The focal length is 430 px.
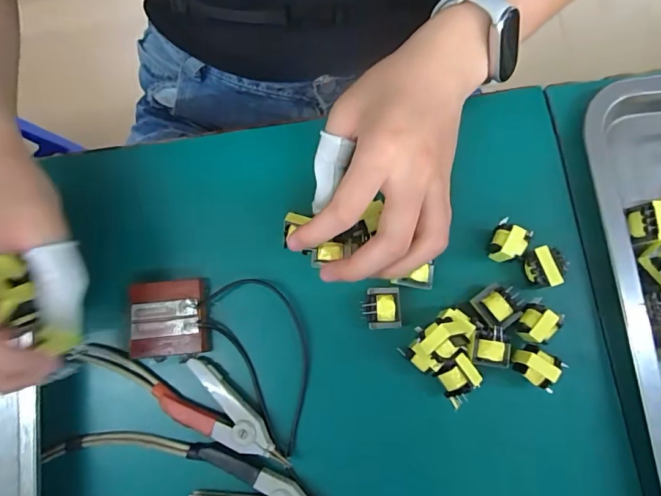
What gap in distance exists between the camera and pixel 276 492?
0.255m

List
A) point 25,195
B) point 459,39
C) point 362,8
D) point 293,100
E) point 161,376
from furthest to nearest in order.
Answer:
1. point 293,100
2. point 362,8
3. point 161,376
4. point 459,39
5. point 25,195

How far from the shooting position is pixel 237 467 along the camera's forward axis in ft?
0.860

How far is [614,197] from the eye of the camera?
273 millimetres

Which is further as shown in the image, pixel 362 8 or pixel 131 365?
pixel 362 8

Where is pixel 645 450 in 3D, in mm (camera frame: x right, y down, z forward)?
(179, 116, 248)

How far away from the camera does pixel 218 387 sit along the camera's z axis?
0.271 meters

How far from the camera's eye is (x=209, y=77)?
0.405 metres

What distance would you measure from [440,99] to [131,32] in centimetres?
91.7

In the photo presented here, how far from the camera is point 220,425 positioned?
0.869ft

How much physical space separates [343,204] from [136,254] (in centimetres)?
16.0

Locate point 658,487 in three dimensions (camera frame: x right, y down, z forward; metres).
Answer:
(0.181, 0.133, 0.241)

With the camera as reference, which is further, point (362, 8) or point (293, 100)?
point (293, 100)

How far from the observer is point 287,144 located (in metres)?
0.321

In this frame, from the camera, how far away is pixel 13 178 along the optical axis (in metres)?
0.229

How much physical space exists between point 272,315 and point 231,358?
3.9 cm

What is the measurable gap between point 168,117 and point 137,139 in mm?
44

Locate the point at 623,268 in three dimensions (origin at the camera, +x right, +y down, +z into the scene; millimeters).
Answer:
(177, 12, 263)

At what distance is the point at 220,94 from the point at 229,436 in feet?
0.991

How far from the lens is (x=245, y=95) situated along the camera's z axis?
0.405 meters

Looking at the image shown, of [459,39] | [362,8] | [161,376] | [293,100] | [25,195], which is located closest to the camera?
[25,195]

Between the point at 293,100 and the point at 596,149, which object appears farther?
the point at 293,100

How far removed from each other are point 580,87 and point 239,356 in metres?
0.293
